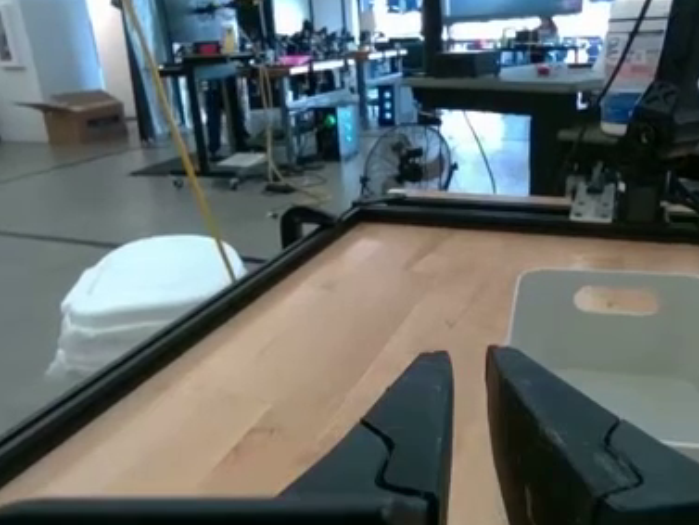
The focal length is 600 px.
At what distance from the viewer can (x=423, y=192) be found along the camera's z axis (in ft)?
3.005

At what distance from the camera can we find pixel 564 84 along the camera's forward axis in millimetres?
1073

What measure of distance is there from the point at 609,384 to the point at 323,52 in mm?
4378

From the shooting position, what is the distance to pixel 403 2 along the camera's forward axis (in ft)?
14.652

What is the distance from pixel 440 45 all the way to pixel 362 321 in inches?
35.22

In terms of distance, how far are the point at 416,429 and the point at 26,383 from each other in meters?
2.433

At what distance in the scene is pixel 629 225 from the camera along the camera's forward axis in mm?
693

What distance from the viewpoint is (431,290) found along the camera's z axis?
23.93 inches

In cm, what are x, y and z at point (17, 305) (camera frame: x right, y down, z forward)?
(-148.1, 19.2, 284.7)

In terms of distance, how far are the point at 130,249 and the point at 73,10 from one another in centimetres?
534.6

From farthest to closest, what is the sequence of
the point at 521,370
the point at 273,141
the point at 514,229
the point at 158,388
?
1. the point at 273,141
2. the point at 514,229
3. the point at 158,388
4. the point at 521,370

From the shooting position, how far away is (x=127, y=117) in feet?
20.196

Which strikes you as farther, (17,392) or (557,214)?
(17,392)

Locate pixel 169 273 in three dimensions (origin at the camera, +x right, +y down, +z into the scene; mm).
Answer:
(-377, 24, 1319)

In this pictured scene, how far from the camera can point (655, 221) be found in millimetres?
691

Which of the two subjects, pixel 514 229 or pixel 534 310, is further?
pixel 514 229

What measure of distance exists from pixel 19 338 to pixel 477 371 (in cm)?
252.4

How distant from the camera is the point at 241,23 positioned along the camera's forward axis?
14.273ft

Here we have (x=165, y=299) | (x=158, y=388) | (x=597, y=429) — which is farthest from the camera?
(x=165, y=299)

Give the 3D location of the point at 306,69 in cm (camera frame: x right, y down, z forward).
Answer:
(-29.5, -138.8, 436.6)

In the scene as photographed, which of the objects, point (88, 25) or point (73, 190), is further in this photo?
point (88, 25)

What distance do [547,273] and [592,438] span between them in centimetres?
36.5

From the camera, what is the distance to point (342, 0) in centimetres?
471.6
